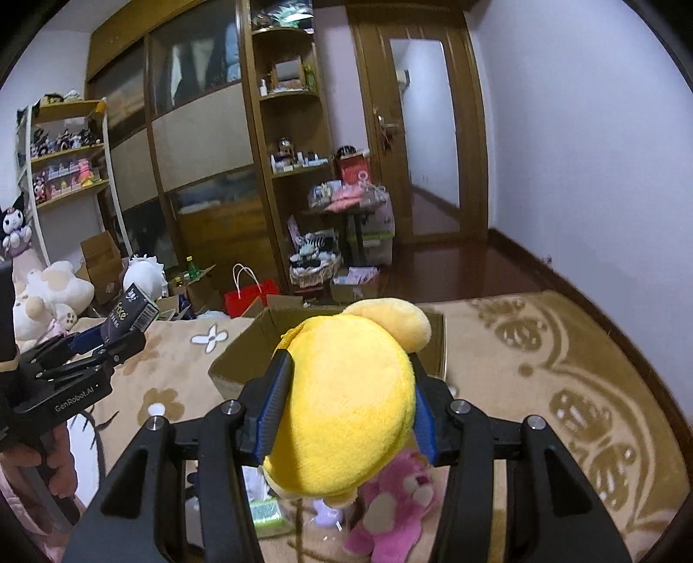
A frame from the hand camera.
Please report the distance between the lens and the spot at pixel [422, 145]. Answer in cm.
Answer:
174.3 centimetres
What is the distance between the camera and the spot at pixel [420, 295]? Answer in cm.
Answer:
142.7 centimetres
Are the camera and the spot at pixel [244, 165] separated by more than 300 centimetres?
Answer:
no
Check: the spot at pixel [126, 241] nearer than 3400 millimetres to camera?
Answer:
yes
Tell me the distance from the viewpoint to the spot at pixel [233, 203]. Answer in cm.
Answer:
141.3 centimetres
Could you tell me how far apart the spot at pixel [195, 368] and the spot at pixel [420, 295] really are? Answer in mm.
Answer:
1215 millimetres
